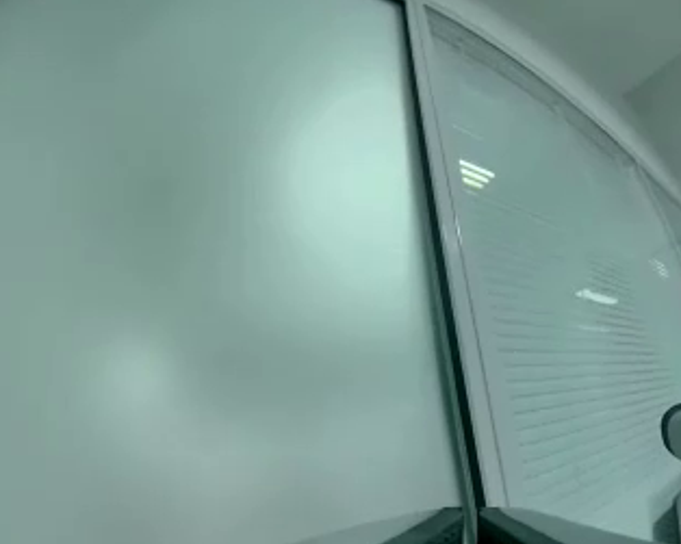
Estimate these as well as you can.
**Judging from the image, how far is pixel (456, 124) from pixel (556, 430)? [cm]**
~58.9 cm

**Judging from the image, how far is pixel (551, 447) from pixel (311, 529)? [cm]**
~33.1 cm

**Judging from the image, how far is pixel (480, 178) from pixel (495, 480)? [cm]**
~49.3 cm

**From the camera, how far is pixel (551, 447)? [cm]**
~33.5 cm

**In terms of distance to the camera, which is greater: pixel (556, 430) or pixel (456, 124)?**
pixel (456, 124)

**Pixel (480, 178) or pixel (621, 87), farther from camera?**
pixel (621, 87)

